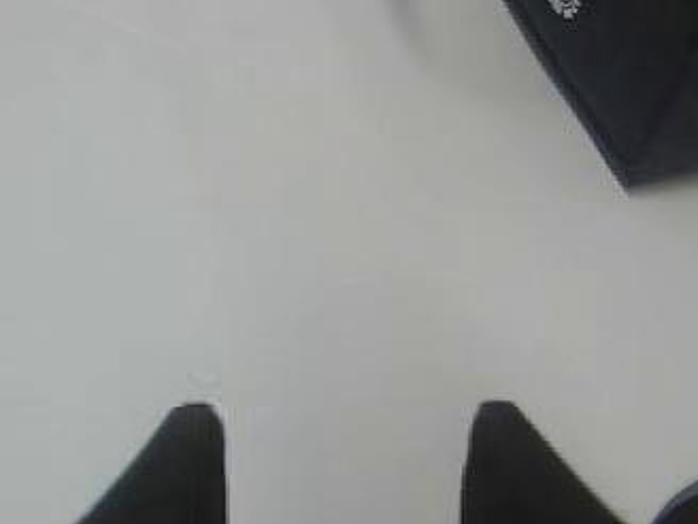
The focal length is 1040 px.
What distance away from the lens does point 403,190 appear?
431 mm

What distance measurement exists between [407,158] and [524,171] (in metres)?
0.049

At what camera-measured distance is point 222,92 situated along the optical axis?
464 millimetres

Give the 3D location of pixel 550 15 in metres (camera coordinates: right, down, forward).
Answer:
(0.085, -0.104, 0.441)

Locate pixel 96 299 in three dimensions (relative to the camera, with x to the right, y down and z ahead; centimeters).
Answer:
(-9.8, 1.4, 40.5)

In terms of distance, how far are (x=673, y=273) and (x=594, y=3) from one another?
0.354 feet

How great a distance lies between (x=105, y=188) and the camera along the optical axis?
0.435 m

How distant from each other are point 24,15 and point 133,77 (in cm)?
7.0

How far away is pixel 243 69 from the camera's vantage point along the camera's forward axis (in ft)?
1.549

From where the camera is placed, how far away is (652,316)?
1.299 feet

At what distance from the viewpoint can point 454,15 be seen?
489 mm

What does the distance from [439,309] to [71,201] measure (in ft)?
0.522

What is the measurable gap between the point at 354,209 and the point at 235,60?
102 millimetres

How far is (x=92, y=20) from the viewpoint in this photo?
1.612 feet

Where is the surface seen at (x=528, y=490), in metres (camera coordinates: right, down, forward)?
(0.016, 0.021, 0.097)

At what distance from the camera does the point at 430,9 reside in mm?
491

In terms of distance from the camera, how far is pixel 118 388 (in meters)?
0.384

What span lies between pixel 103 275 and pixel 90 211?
1.28 inches
